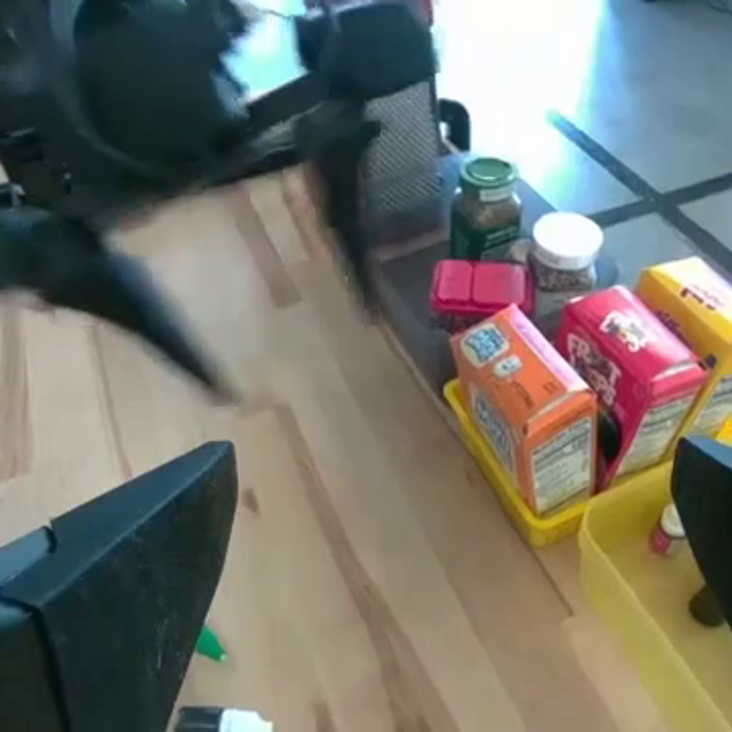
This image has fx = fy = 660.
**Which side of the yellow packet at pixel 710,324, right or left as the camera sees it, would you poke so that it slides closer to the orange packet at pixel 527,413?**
right

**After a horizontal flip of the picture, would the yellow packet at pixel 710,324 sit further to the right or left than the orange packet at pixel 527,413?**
left

